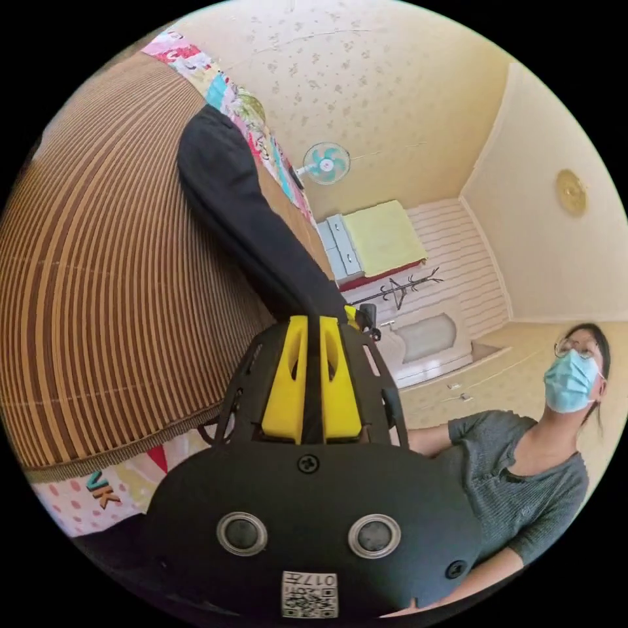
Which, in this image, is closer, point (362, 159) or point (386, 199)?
point (362, 159)

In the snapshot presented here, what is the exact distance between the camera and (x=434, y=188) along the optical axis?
2.54 metres

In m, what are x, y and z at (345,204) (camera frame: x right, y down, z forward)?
(0.514, -2.048, 2.841)

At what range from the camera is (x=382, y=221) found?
296.9cm

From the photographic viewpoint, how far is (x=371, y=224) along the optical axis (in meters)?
3.01

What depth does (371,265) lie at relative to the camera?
3.05 m

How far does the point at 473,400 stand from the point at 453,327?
7.350 ft

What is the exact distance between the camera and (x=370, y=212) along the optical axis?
3.01 meters

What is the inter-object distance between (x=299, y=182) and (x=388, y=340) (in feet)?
10.21

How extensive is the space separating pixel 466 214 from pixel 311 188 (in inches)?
133.22

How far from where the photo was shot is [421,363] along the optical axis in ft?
10.92

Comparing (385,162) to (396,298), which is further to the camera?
(396,298)

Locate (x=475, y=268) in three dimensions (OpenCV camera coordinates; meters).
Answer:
(3.274, -1.079, 2.843)

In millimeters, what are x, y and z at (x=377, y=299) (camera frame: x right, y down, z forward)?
(1186, -412, 3436)

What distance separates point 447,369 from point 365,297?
2.25 meters

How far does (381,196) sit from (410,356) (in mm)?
3114

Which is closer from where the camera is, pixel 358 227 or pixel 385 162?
pixel 385 162

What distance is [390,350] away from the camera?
351.3 centimetres

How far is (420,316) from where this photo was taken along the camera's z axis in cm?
329.1

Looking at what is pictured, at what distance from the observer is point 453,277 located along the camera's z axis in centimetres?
302.5

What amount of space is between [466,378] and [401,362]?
166.4 cm
